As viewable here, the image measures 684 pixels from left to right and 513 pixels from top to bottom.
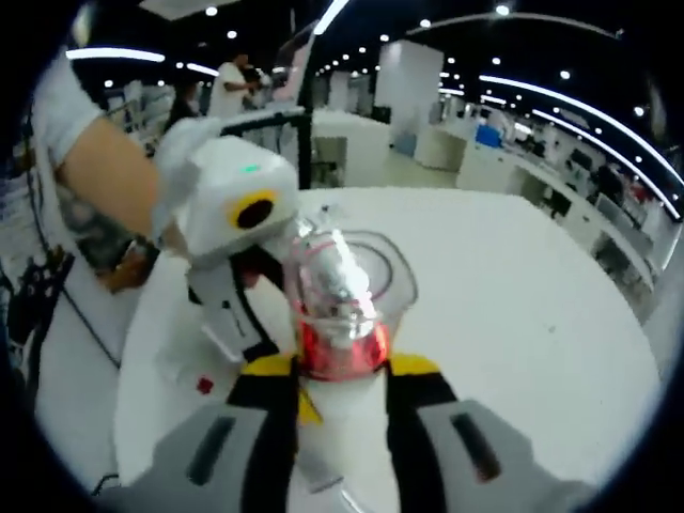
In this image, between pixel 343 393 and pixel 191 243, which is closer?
pixel 191 243

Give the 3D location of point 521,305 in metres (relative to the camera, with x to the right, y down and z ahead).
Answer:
(0.276, 0.078, 0.257)

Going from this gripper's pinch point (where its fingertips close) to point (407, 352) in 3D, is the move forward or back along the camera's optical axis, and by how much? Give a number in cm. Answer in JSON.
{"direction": "forward", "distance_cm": 8.4}

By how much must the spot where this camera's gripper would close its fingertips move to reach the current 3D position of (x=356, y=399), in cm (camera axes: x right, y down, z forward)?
(0.1, 7.5, 4.4)

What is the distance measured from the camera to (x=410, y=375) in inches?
3.31

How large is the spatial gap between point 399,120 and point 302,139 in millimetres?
3650

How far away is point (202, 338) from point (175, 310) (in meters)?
0.066

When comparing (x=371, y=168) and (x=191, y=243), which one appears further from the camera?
(x=371, y=168)

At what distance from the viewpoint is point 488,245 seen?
377 millimetres

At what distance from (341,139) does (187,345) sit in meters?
1.964

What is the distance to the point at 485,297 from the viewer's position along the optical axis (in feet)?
0.891

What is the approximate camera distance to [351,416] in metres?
0.155

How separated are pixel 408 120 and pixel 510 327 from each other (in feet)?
13.724

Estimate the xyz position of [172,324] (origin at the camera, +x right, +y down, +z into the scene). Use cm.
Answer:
(-21.0, 8.6, 20.8)

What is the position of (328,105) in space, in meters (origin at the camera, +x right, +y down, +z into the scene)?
(-0.262, -2.867, 3.590)

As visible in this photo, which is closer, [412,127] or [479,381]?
[479,381]

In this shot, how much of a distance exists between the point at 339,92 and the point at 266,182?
450.5 centimetres

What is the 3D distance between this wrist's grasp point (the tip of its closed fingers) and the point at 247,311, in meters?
0.074

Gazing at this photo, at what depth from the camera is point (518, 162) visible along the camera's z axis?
160.5cm

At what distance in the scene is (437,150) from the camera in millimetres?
2926

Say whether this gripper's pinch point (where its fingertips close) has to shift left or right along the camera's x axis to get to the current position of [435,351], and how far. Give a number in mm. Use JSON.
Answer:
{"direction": "right", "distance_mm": 89}

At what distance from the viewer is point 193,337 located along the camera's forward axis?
7.96 inches

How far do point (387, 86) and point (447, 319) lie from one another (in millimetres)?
4309

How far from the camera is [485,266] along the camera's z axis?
0.326m

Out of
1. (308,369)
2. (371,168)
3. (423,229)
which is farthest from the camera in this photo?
(371,168)

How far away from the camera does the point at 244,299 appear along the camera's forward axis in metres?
0.134

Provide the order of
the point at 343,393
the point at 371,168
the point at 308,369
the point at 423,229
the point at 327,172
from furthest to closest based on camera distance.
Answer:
the point at 327,172 > the point at 371,168 > the point at 423,229 > the point at 343,393 > the point at 308,369
